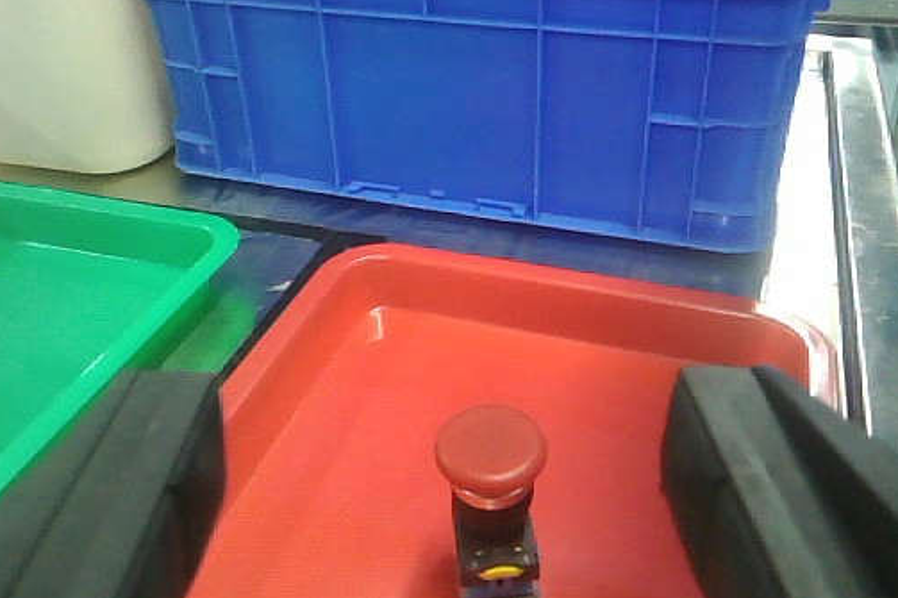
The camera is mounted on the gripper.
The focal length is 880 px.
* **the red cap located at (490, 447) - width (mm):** 35
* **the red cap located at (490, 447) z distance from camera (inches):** 11.7
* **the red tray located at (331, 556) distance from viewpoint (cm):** 35.1
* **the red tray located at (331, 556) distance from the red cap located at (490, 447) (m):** 0.100
